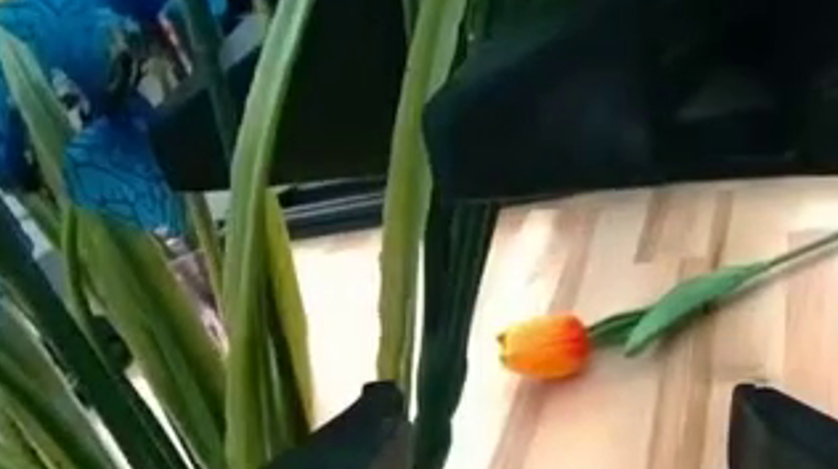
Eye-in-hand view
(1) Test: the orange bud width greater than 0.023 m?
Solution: Yes.
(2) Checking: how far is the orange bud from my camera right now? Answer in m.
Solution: 0.421
